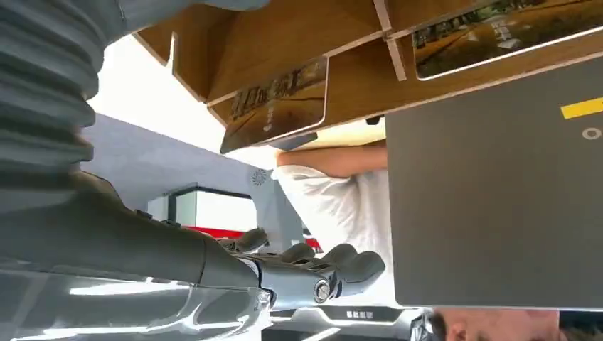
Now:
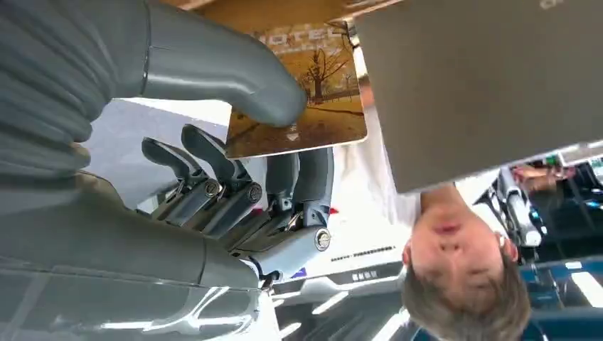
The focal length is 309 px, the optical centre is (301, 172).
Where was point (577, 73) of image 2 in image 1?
out of view
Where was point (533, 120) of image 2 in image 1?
[561, 264]
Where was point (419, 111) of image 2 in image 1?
[436, 216]
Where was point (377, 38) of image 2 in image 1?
[405, 123]
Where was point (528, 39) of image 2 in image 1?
[567, 168]
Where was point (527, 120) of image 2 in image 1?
[554, 262]
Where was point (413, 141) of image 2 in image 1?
[423, 248]
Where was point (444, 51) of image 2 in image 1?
[472, 156]
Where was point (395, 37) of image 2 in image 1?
[423, 127]
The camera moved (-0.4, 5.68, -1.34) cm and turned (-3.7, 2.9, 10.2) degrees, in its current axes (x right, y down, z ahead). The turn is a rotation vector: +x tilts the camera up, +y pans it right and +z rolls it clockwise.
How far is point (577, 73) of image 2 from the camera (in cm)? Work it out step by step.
In image 1: out of view, so can't triangulate
Depth ~ 22.3 cm
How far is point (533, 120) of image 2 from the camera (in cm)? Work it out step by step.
In image 1: (561, 264)
Lens distortion: small
Corrected for the turn = (561, 264) rotated by (3.7, -2.9, -10.2) degrees = (542, 196)
Parallax in y = 196 - 120 = 76 px
Pixels from centre = 196 - 172 = 24 px
Depth = (focal length * move down - pixels from centre * move ahead) / parallax = (309 * 5.68 - 24 * (-1.34)) / 76 = (1755.12 - (-32.16)) / 76 = 1787.28 / 76 = 23.5 cm
